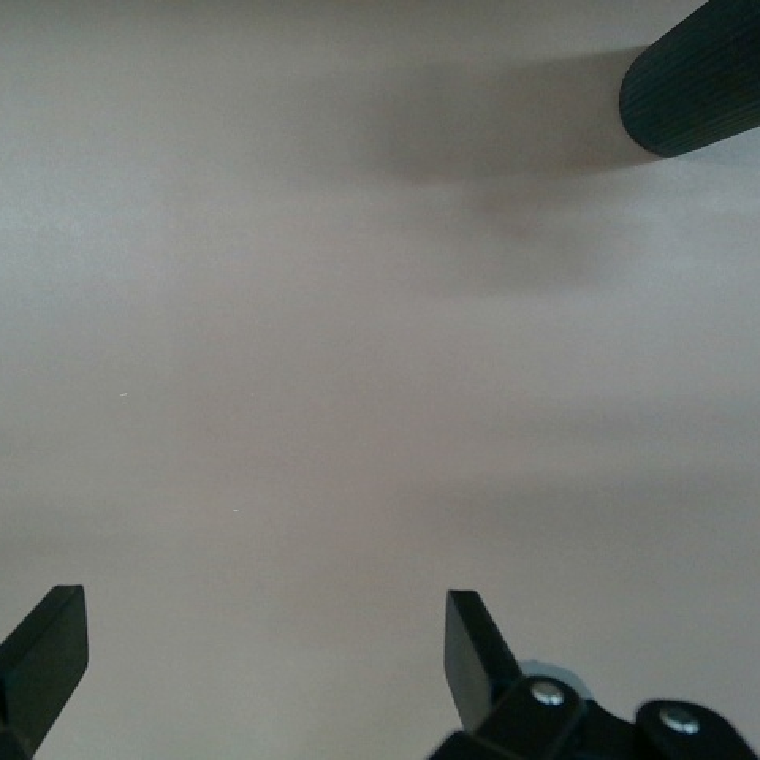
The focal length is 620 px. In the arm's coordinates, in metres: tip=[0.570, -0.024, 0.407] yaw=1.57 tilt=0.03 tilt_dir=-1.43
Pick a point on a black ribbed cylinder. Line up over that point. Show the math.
Black ribbed cylinder: pixel (732, 70)
Spot straight below the gripper: (310, 394)
Gap right in the image ≈ 0.272 m
Gap up in the image ≈ 0.223 m
Image right, in the arm's axes = (cos(yaw), sin(yaw)) = (cos(1.57), sin(1.57)) = (0.001, 1.000)
Image up, in the arm's axes = (-sin(yaw), cos(yaw)) = (-1.000, 0.001)
Move = gap right × image right + gap up × image up = 0.272 × (0.001, 1.000) + 0.223 × (-1.000, 0.001) = (-0.223, 0.272) m
Target = tip + move = (0.570, -0.024) + (-0.223, 0.272) = (0.347, 0.248) m
Length of the move = √((-0.223)² + 0.272²) = 0.352 m
Lined up before the move (within 0.02 m)? 0.352 ≥ 0.02, so no
